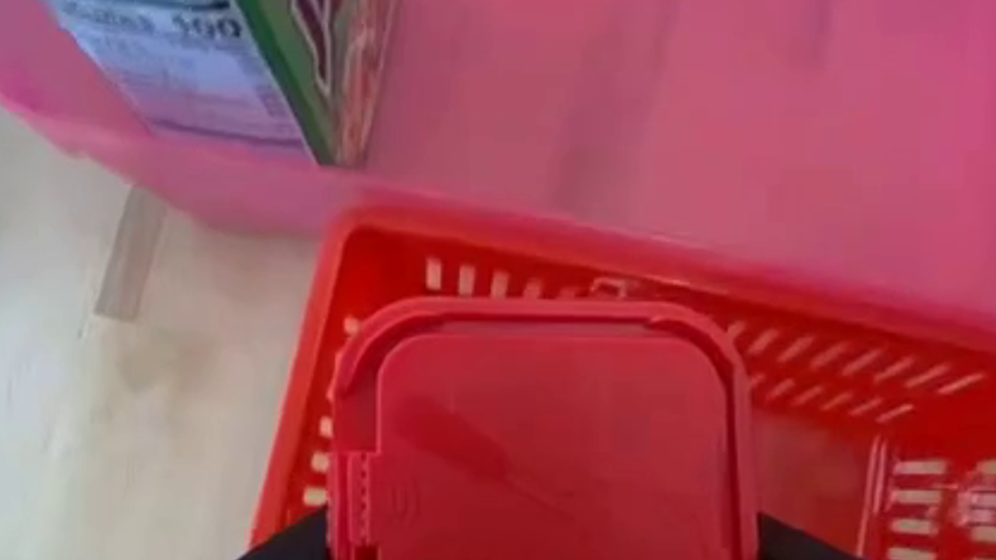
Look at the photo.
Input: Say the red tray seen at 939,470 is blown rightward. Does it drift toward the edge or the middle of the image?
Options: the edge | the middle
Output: the edge
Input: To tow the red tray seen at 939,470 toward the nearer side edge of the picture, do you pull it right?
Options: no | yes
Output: yes
